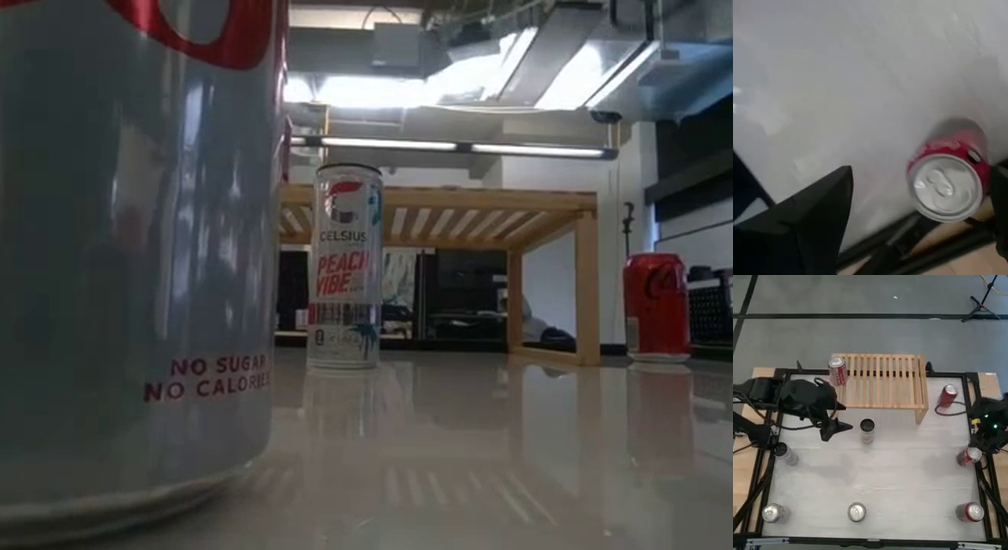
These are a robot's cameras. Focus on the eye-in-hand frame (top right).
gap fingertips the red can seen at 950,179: 7 centimeters.
